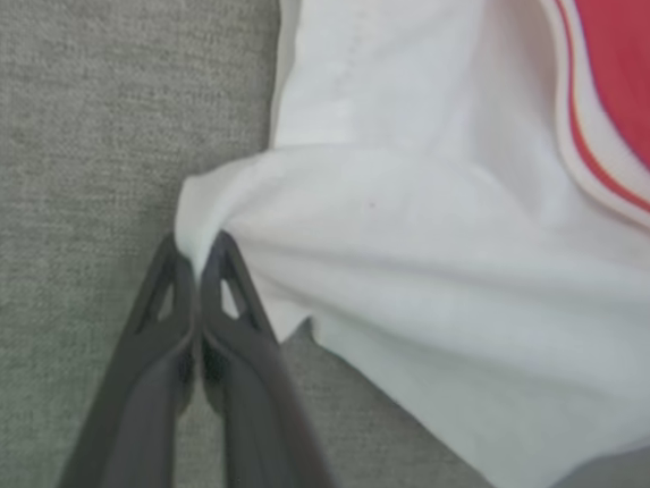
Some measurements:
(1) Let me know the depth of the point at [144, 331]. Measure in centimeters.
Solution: Around 7.6cm.
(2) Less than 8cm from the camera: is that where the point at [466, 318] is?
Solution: No
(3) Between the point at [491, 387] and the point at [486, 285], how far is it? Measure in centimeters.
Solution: Roughly 2.4cm in a straight line.
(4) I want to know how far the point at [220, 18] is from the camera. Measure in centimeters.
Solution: About 10.8cm from the camera.
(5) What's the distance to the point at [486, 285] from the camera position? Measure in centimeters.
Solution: I'd estimate 12.9cm.
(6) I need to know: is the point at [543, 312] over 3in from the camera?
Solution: Yes
